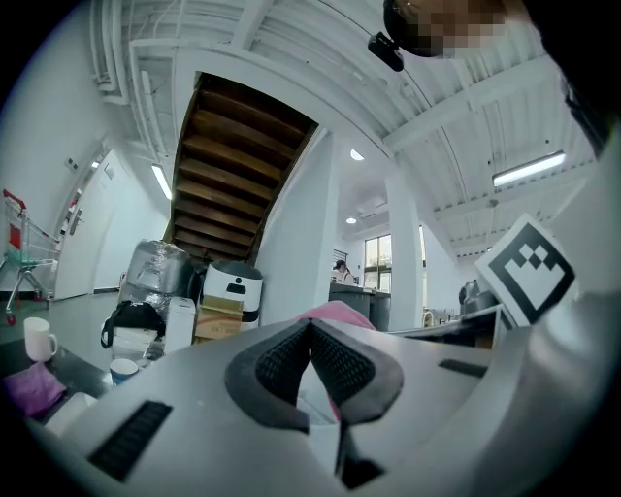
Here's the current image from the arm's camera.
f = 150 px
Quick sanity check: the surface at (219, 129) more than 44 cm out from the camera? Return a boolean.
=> true
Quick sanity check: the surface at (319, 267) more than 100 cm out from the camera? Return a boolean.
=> false
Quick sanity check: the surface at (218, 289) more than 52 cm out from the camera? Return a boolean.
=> true
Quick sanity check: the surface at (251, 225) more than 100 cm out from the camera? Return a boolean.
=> true
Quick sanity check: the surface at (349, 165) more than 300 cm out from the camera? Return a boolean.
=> true
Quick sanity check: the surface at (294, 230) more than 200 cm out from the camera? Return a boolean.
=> false
